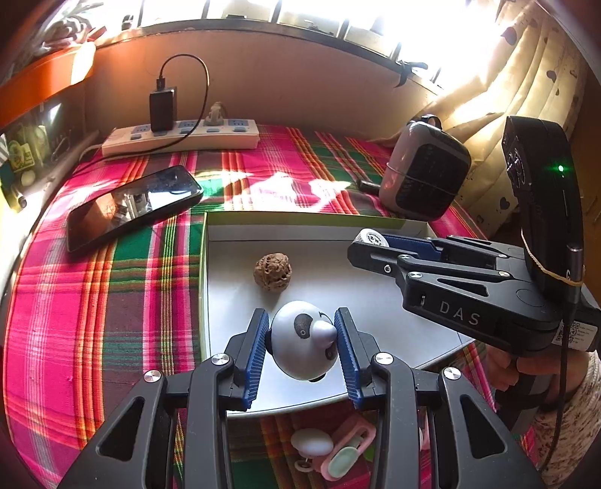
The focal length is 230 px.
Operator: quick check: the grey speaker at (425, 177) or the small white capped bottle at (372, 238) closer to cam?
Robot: The small white capped bottle is closer to the camera.
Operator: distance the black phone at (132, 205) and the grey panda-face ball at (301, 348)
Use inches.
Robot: They're about 8.3 in apart.
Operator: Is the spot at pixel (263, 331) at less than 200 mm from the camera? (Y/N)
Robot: Y
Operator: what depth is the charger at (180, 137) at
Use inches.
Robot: The depth is 10.6 in.
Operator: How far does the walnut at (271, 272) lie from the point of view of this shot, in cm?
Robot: Around 16.2 cm.
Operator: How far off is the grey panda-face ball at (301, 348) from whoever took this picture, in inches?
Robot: Maybe 4.1 in.
